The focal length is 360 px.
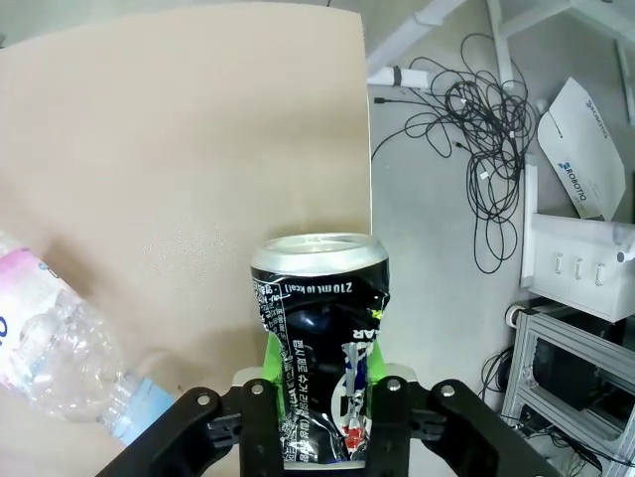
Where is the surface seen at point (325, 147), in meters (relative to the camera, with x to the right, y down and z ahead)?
(0.004, -0.044, 0.159)

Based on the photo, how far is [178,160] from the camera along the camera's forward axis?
14.7 centimetres

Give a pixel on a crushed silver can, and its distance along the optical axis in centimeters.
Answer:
(317,329), 10.4 centimeters

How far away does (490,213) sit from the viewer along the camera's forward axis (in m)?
1.160

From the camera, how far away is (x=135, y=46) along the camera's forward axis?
0.135 metres

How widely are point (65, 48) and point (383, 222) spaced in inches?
40.16

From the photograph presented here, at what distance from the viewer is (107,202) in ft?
0.472

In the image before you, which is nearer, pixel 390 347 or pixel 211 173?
pixel 211 173

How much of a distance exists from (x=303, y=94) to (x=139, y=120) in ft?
0.249

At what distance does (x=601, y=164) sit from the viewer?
1171 millimetres

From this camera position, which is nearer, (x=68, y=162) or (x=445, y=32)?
(x=68, y=162)

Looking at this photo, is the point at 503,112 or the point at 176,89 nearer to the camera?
the point at 176,89

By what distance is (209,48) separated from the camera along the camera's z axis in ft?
0.467

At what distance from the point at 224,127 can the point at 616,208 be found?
177.6 cm

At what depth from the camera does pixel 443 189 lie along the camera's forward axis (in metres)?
1.115

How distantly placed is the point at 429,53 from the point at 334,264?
1.212 metres

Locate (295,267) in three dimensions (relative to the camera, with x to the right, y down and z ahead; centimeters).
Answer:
(-0.6, 0.6, 10.3)

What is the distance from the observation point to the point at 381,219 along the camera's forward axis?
3.578 ft
